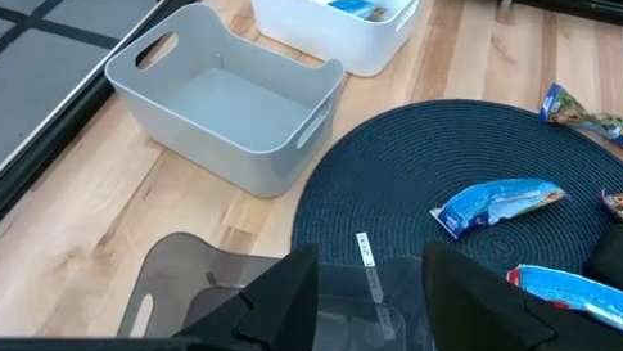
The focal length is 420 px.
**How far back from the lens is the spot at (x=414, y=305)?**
The spot at (x=414, y=305) is at a depth of 33.7 cm.

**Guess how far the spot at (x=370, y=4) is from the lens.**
The distance from the camera to the spot at (x=370, y=4) is 54.4 cm.

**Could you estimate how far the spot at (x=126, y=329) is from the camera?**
Relative to the camera, the spot at (x=126, y=329) sits at a depth of 32.8 cm.

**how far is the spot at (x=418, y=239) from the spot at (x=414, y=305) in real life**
A string stretched from the spot at (x=414, y=305) to the spot at (x=418, y=239) would measure 6.2 cm.

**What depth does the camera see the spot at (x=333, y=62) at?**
The spot at (x=333, y=62) sits 40.2 cm from the camera.

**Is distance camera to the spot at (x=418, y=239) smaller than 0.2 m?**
no

